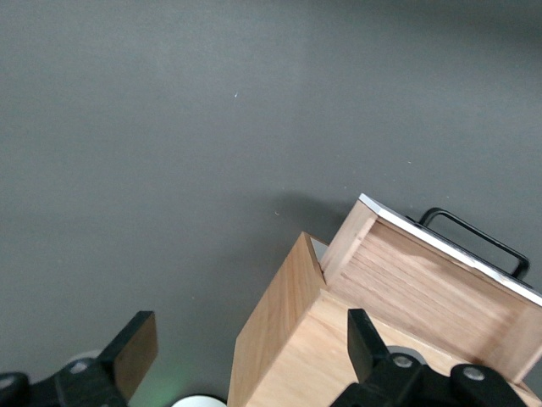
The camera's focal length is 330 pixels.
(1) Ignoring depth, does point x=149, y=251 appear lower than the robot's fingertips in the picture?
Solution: No.
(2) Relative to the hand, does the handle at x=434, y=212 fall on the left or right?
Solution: Right.
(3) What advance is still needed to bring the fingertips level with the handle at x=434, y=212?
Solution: Roughly 0.251 m ahead of the tips.
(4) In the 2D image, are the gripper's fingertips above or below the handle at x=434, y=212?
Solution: In the 2D image, the gripper's fingertips are below the handle at x=434, y=212.
